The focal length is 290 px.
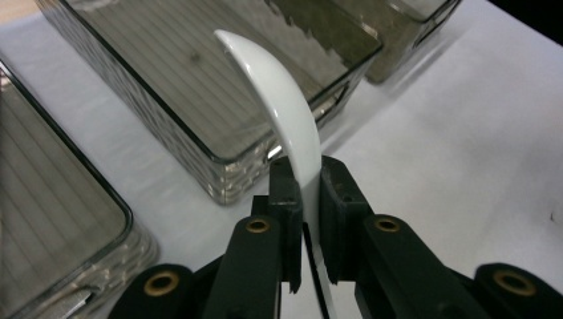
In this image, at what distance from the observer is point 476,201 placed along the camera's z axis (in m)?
0.249

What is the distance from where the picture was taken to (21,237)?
179 mm

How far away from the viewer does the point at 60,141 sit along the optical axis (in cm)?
21.0

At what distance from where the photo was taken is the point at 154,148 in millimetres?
223

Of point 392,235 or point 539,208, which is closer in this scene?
point 392,235

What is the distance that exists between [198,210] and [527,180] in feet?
0.979

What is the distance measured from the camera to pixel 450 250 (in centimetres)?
22.4

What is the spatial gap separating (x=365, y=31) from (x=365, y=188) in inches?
4.75

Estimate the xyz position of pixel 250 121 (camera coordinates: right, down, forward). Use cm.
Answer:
(-2.6, -3.2, 24.5)

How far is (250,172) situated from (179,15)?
203 mm

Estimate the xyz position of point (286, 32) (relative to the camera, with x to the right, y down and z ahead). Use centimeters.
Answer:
(0.4, -11.9, 27.0)

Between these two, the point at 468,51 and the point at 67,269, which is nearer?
the point at 67,269

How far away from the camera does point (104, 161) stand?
0.211 m

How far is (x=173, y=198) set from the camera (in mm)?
208

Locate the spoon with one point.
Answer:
(286, 113)

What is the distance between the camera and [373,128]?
0.875ft

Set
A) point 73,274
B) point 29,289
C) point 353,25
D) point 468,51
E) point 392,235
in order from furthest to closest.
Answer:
point 468,51, point 353,25, point 29,289, point 73,274, point 392,235

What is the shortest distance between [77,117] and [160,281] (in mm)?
222
